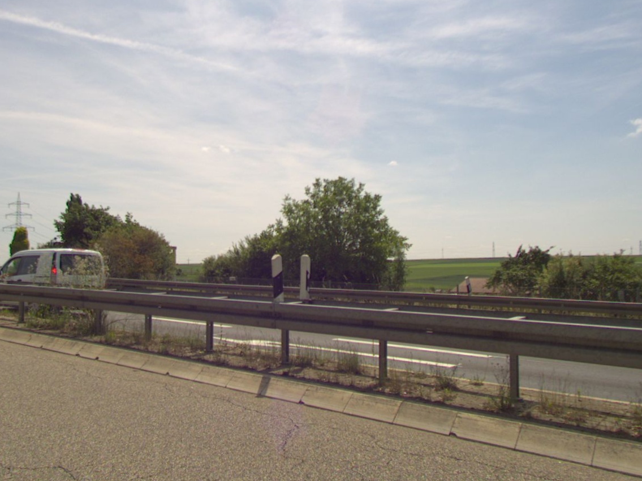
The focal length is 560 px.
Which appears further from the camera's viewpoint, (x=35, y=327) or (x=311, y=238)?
(x=311, y=238)

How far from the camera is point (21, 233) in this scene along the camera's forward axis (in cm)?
6324

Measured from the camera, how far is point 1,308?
12.1 meters

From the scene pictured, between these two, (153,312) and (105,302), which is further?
(105,302)

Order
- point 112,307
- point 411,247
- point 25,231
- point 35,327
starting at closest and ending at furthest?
point 112,307, point 35,327, point 411,247, point 25,231

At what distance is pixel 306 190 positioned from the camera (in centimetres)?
4380

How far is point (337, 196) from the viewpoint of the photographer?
1672 inches

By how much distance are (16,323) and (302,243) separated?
1219 inches

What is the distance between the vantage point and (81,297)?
877 cm

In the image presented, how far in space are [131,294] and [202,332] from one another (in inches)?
167

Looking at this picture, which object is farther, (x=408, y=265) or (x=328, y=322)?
(x=408, y=265)

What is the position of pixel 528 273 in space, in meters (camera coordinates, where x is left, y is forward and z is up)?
(-15.46, 45.06, -2.43)

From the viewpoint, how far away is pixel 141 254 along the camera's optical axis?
108 feet

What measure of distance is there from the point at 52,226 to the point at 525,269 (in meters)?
35.3

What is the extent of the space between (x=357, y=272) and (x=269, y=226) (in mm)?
8041

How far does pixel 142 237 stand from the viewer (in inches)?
1337

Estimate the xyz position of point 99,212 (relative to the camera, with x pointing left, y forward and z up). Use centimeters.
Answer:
(1557, 3813, 191)

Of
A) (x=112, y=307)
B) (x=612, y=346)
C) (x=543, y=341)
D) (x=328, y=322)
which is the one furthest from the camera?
(x=112, y=307)

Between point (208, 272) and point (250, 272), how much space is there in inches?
221

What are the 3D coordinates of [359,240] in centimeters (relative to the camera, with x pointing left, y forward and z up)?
(-271, 4220, 0)

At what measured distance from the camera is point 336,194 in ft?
136

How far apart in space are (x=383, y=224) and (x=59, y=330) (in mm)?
32488

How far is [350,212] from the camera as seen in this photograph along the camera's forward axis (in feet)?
131
